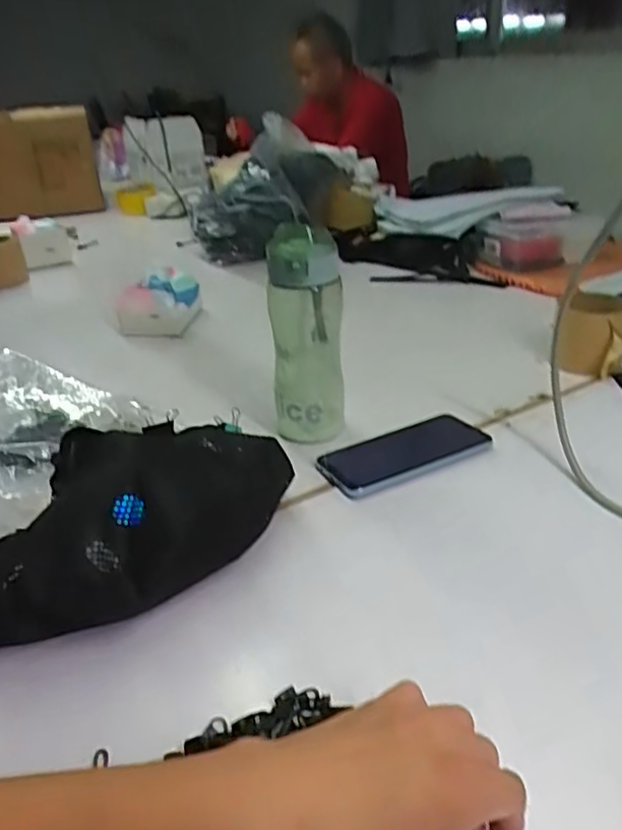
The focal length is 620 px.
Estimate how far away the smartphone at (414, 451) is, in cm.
60.3
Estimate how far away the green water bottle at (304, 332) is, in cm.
60.9
